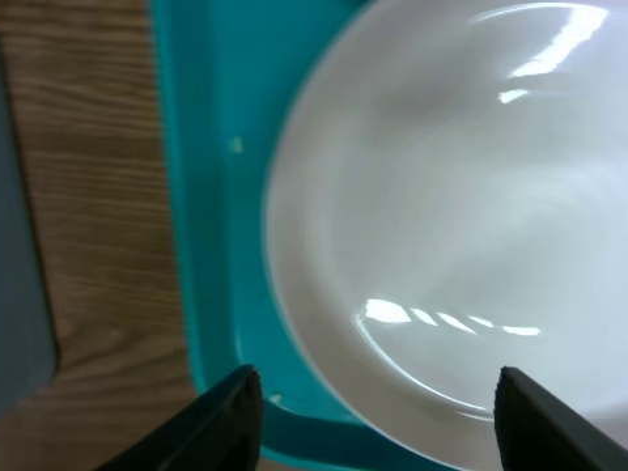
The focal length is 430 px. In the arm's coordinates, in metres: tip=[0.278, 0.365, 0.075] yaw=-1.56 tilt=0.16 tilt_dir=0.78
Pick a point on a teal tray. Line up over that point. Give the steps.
Teal tray: at (240, 46)
Where the gripper would land: (399, 266)
Offset right in the picture ~ -0.059 m
Offset up in the picture ~ 0.080 m
Picture right, in the arm's axes = (cos(yaw), sin(yaw)) = (cos(-1.56), sin(-1.56)) = (0.011, -1.000)
Picture up, in the arm's axes = (-sin(yaw), cos(yaw)) = (1.000, 0.011)
Move = offset right * picture right + offset up * picture up = -0.059 * (0.011, -1.000) + 0.080 * (1.000, 0.011) = (0.079, 0.060) m
New position = tip + move = (0.278, 0.365) + (0.079, 0.060) = (0.357, 0.425) m
Length of the move = sqrt(0.079**2 + 0.060**2) = 0.099 m
Lined up to begin with (within 0.02 m)? 0.099 >= 0.02, so no
